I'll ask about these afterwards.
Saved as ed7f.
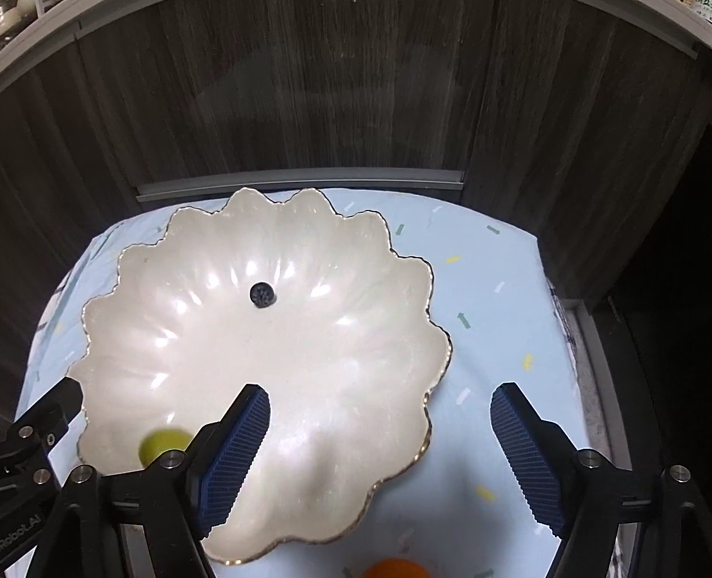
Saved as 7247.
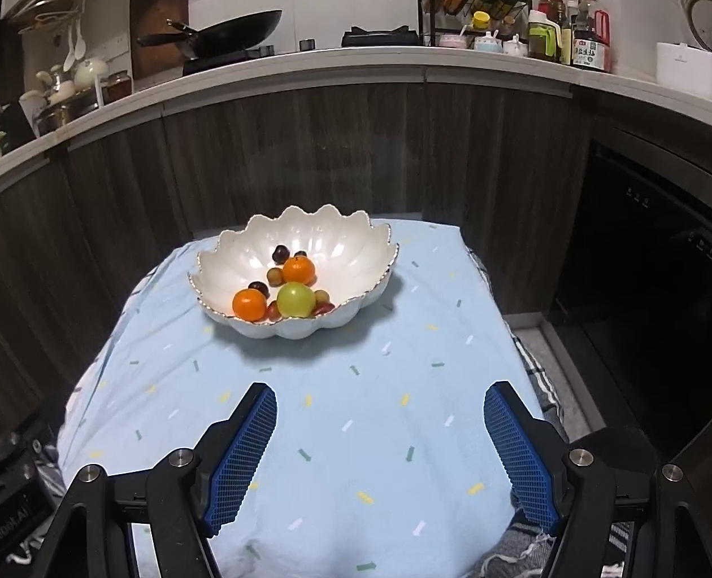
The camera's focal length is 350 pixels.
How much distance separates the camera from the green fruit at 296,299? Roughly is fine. 42 cm, roughly.
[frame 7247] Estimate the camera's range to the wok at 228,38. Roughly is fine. Roughly 72 cm from the viewpoint.
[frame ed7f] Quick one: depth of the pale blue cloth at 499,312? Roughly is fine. Its depth is about 29 cm.
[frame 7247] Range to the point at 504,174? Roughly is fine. About 74 cm from the camera.
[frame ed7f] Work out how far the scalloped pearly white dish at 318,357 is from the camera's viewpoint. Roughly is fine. Approximately 27 cm.
